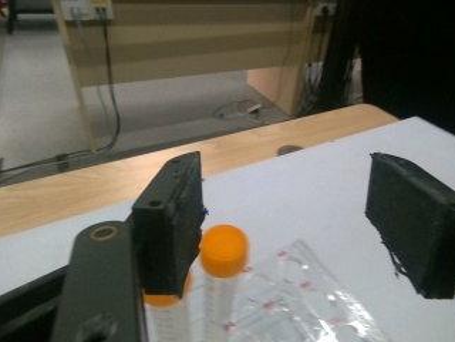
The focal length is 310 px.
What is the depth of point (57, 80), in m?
2.155
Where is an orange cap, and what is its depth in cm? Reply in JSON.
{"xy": [223, 245], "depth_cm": 12.8}
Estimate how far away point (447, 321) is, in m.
0.239
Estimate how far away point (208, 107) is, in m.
1.997
